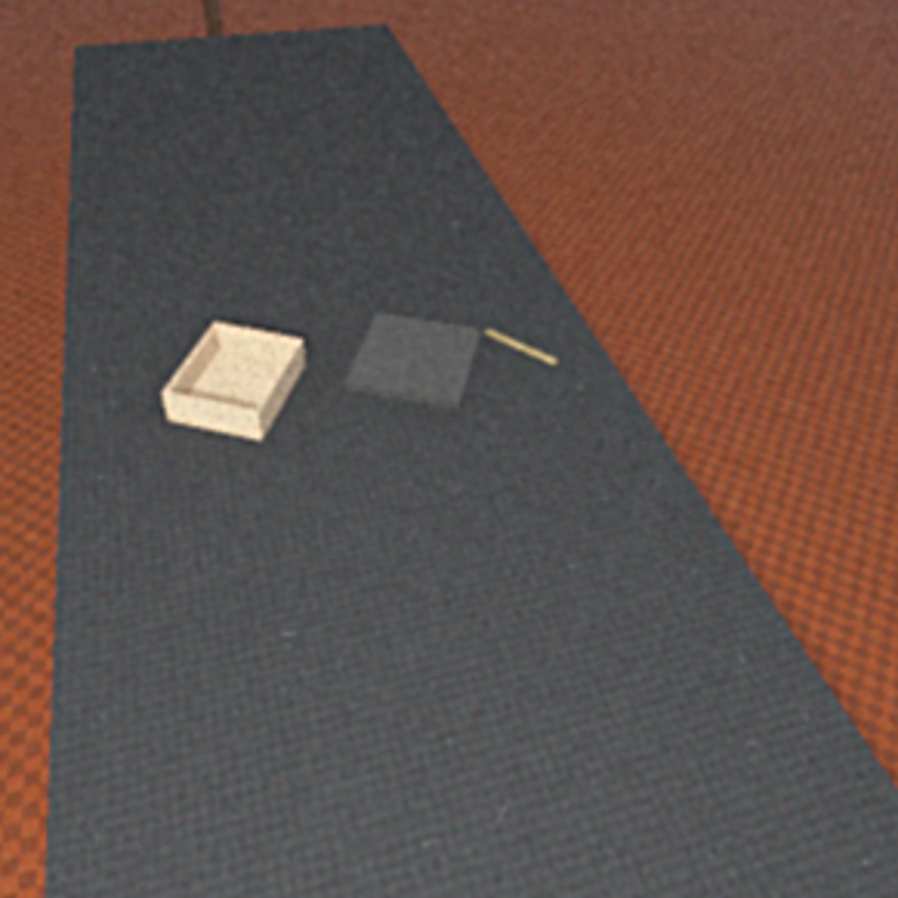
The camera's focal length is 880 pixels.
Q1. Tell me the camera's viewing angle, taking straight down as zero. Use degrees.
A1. 43

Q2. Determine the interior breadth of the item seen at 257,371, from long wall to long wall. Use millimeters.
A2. 83

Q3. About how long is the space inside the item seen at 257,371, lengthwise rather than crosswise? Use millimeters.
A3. 97

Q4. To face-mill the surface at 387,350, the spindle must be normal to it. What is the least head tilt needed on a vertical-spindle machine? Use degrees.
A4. 0

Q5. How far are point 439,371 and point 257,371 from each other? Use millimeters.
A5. 174

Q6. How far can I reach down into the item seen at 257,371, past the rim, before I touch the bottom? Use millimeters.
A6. 29

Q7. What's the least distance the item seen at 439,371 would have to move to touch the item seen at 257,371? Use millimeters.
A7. 49

